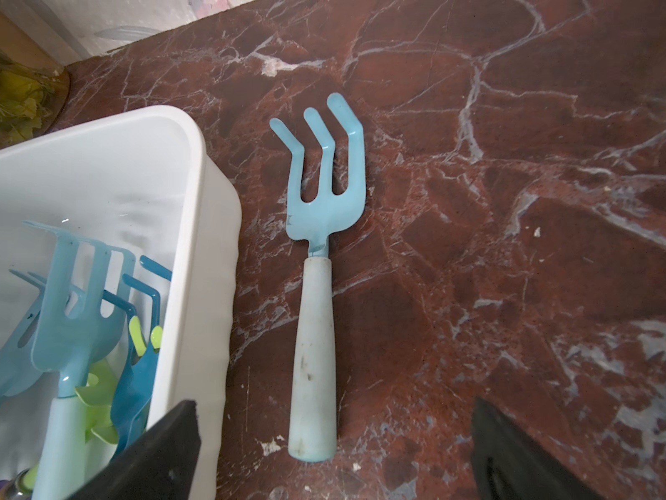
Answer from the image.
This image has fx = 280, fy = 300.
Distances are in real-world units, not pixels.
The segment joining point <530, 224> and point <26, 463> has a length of 0.383 m.
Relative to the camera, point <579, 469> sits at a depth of 0.128 m.
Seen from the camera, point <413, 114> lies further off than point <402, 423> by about 0.059 m.
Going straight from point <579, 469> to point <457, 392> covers 0.056 m.
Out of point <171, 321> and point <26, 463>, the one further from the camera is point <26, 463>.
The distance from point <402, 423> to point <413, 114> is 0.193 m.
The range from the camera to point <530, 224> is 0.166 m.
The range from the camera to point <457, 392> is 0.150 m.
